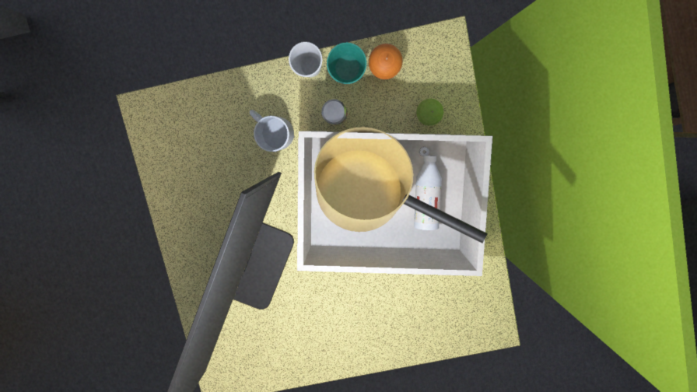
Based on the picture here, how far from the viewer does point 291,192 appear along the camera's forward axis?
1106 mm

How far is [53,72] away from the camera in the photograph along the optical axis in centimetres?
186.8

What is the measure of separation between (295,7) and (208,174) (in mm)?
1018

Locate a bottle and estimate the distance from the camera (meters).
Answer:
(428, 193), 1.035 meters

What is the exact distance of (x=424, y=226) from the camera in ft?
3.44

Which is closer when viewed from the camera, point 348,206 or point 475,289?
point 348,206

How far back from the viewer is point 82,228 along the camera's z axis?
77.55 inches

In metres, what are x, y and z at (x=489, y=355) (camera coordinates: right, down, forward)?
(0.648, 0.731, 2.023)

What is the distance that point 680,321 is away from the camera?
0.79 meters

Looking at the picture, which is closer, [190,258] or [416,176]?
[416,176]

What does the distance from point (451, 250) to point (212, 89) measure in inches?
27.93

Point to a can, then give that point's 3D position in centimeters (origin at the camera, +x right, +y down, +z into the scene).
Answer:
(334,112), at (-2.9, -17.9, 94.2)

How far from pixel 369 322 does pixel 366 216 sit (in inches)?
13.34

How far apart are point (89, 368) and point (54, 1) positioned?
163.7cm

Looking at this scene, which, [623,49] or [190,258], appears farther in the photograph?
[190,258]

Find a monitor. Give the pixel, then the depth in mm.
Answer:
(229, 275), 838 mm

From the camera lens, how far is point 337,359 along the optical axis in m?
1.17

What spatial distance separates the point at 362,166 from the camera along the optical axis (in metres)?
1.00

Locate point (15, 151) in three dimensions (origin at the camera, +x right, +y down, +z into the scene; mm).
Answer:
(-1451, -195, 1923)

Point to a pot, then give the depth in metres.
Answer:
(371, 184), 0.994 metres

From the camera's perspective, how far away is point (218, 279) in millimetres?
729
